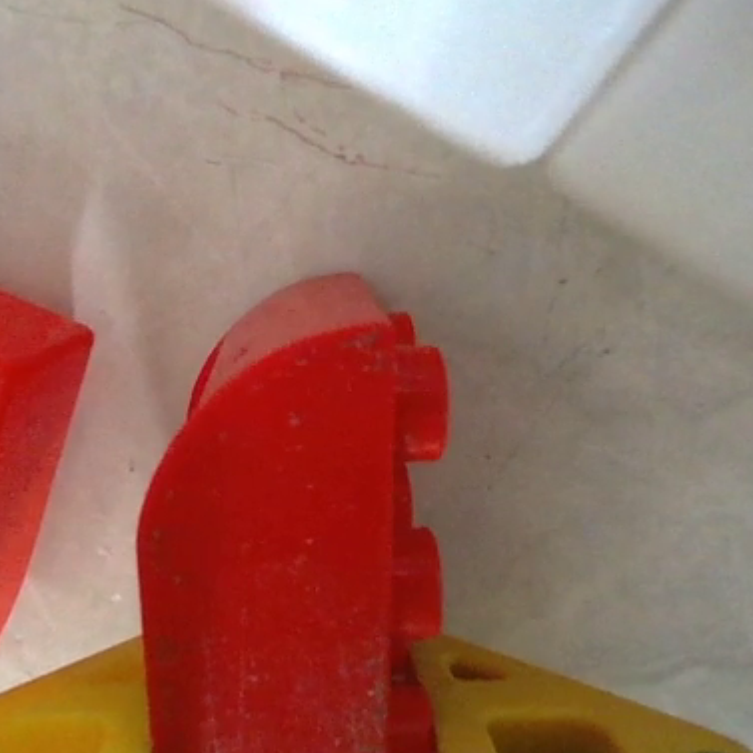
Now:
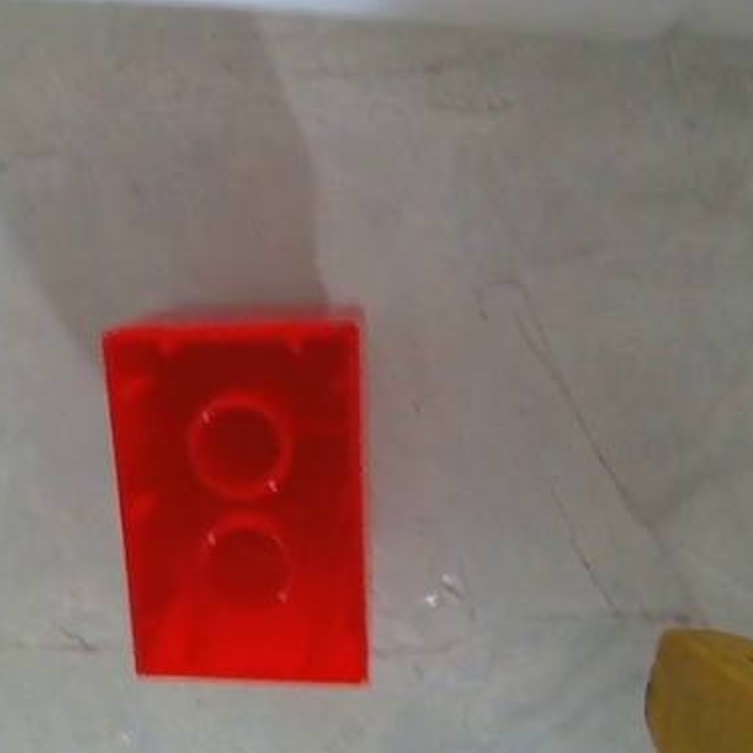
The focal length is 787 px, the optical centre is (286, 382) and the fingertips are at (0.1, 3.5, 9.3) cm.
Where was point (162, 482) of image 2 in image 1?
out of view
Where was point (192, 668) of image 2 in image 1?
out of view
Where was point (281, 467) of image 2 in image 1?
out of view
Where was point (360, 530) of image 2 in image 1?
out of view
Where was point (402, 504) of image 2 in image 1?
[80, 565]
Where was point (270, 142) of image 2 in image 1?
[66, 80]
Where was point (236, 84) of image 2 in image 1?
out of view
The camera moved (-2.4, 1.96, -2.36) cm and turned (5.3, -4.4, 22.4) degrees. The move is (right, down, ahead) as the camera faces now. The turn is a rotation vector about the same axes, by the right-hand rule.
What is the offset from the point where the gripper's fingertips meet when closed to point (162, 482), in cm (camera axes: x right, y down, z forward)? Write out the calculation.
Same point in image 1: out of view, so can't triangulate
Estimated depth ≈ 10.1 cm
Right of the camera = (x - centre x) · depth / focal length = (162 - 286) · 10.1 / 787 = -1.6 cm
Down from the camera = (y - centre y) · depth / focal length = (482 - 382) · 10.1 / 787 = 1.3 cm
Offset = (right, down, depth) - fingertips = (-1.6, 1.3, 10.1) - (0.1, 3.5, 9.3) = (-1.7, -2.2, 0.8) cm
Would the fingertips close on that exact spot? no
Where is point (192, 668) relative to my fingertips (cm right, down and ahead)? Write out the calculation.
Same point in image 1: out of view, so can't triangulate
Estimated depth ≈ 10.6 cm
Right of the camera = (x - centre x) · depth / focal length = (192 - 286) · 10.6 / 787 = -1.3 cm
Down from the camera = (y - centre y) · depth / focal length = (668 - 382) · 10.6 / 787 = 3.9 cm
Offset = (right, down, depth) - fingertips = (-1.3, 3.9, 10.6) - (0.1, 3.5, 9.3) = (-1.4, 0.4, 1.3) cm
Would the fingertips close on that exact spot? maybe
